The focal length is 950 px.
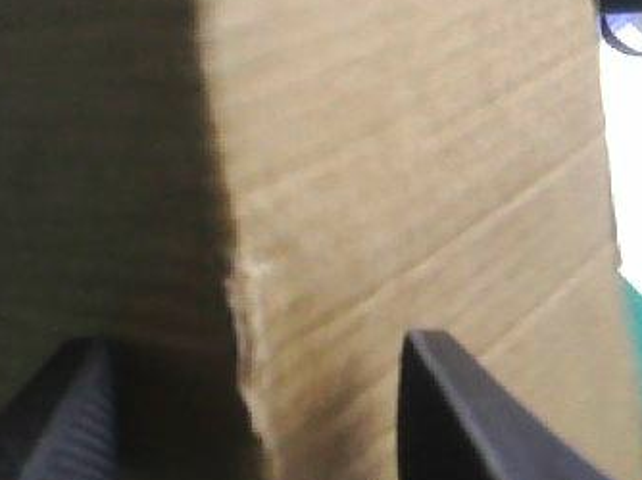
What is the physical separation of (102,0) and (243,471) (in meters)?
0.06

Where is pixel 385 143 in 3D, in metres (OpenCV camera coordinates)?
(0.009, -0.014, 0.135)

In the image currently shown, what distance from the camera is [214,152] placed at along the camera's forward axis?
10.5 centimetres

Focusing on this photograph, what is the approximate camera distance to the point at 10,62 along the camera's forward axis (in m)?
0.11

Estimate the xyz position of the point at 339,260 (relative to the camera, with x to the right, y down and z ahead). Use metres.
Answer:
(0.002, 0.003, 0.126)

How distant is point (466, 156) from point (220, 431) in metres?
0.07

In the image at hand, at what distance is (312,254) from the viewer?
4.75 inches

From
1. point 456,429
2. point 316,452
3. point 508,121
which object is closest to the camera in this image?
point 456,429

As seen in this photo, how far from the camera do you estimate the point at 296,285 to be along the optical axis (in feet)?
0.39

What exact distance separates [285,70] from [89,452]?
4.9cm

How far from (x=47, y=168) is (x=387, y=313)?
2.04 inches

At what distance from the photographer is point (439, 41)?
14.8 cm

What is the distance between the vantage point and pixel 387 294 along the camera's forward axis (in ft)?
0.45

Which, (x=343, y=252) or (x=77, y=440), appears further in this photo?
(x=343, y=252)

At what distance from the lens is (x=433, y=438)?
0.10 metres

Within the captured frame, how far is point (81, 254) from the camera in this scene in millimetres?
118

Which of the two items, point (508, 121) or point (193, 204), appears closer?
point (193, 204)

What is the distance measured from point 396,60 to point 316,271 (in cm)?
3.5

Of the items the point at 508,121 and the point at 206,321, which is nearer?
the point at 206,321

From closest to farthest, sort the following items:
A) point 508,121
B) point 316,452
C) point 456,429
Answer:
point 456,429
point 316,452
point 508,121

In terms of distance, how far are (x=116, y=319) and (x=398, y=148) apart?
4.8 cm

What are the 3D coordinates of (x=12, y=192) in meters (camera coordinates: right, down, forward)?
(-0.040, -0.006, 0.120)

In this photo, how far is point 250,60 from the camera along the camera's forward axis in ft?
0.35
